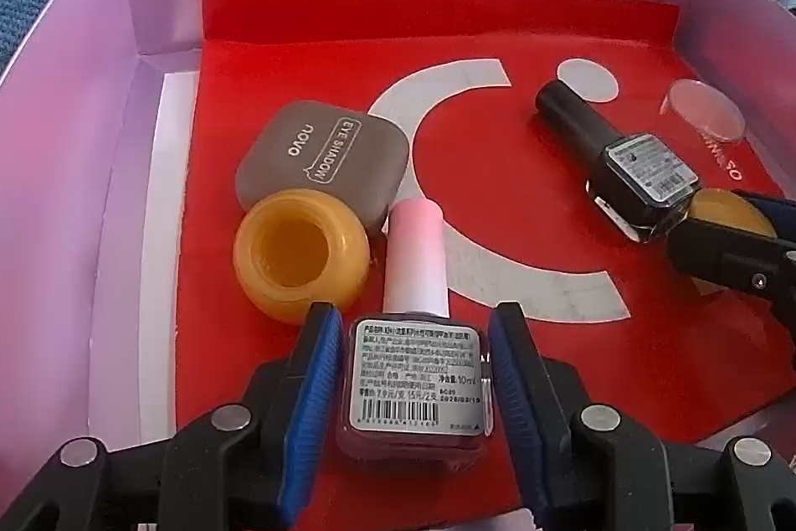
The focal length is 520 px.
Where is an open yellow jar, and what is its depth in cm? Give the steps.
Location: (299, 261)
Opposite edges: (235, 276), (364, 232)
Size in pixels = sqrt((364 - 235)^2 + (276 - 232)^2) = 136 px
Real size ≈ 3.5 cm
Distance = focal length * real size / size in pixels = 520 * 3.5 / 136 = 13.4 cm
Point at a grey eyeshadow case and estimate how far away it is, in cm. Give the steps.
Location: (324, 161)
Opposite edges: (248, 150), (402, 175)
Size in pixels = sqrt((402 - 248)^2 + (175 - 150)^2) = 156 px
Real size ≈ 4.9 cm
Distance = focal length * real size / size in pixels = 520 * 4.9 / 156 = 16.3 cm
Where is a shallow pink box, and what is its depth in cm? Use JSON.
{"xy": [23, 190], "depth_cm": 9.7}
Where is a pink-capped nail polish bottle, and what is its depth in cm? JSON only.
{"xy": [416, 374], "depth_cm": 10.7}
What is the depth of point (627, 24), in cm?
26.1
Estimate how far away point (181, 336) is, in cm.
12.8
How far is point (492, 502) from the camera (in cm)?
10.8
